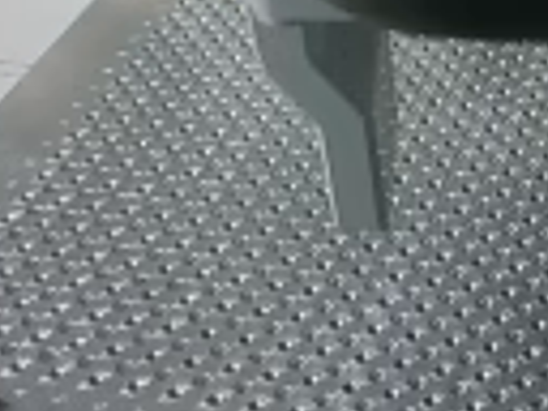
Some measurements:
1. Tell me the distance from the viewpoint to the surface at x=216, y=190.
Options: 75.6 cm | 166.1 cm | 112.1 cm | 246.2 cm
75.6 cm
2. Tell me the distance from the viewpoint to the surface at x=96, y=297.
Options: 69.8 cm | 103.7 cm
69.8 cm
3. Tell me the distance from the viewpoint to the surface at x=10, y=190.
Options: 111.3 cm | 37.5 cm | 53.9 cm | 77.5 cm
77.5 cm
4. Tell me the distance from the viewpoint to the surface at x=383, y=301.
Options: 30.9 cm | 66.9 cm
66.9 cm
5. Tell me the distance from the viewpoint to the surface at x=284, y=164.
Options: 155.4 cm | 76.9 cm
76.9 cm
